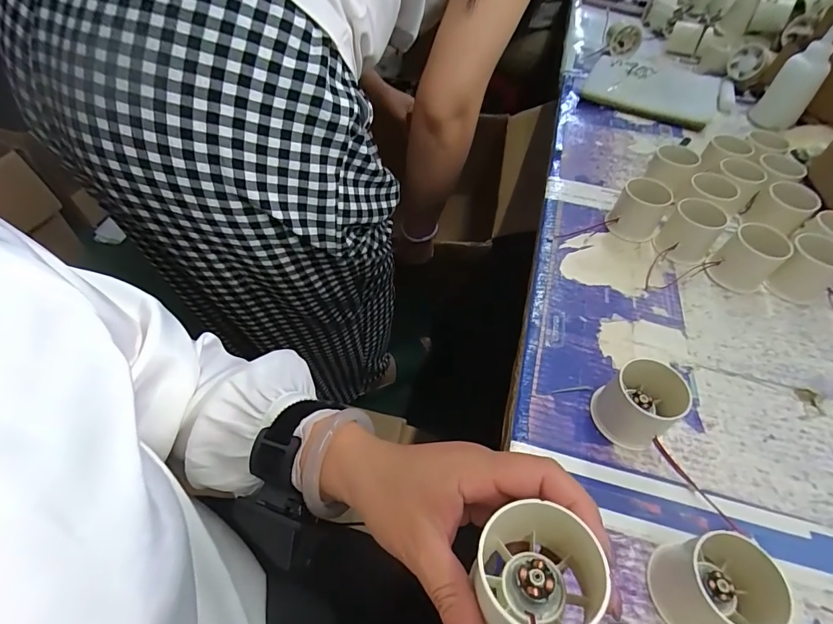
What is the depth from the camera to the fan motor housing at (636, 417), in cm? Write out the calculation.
Opposite edges: (602, 435), (678, 373)
Real size across the view ≈ 7.6 cm
Size in the image = √((678 - 602)² + (435 - 373)²) = 98 px
Focal length ≈ 420 px
Depth = focal length · real size / size in the image = 420 · 7.6 / 98 = 32.6 cm
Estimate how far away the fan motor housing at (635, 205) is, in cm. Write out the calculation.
Opposite edges: (656, 180), (622, 238)
Real size across the view ≈ 7.7 cm
Size in the image = √((656 - 622)² + (238 - 180)²) = 67 px
Depth = focal length · real size / size in the image = 420 · 7.7 / 67 = 48.3 cm
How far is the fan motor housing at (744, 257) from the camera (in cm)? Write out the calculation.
Opposite edges: (776, 229), (720, 286)
Real size across the view ≈ 8.1 cm
Size in the image = √((776 - 720)² + (286 - 229)²) = 80 px
Depth = focal length · real size / size in the image = 420 · 8.1 / 80 = 42.5 cm
